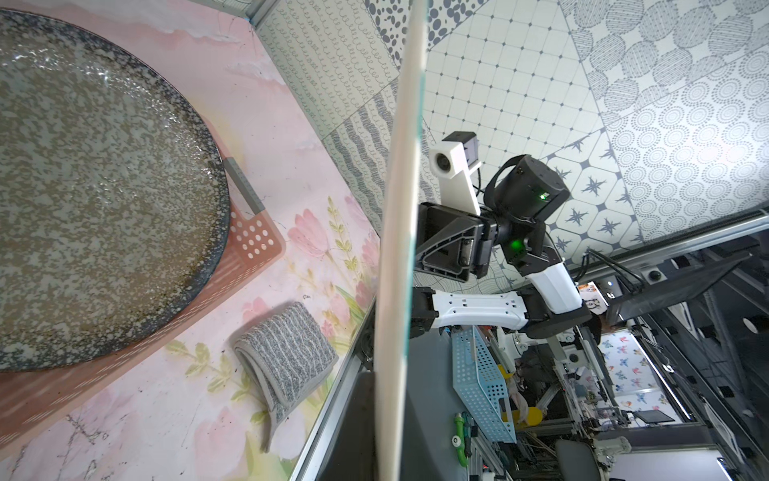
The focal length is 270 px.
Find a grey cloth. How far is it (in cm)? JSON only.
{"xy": [284, 351], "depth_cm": 38.0}
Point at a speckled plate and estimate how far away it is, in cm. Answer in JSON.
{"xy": [116, 196], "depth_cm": 26.9}
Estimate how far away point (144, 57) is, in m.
0.413
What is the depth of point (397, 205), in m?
0.062
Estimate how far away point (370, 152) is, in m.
0.793
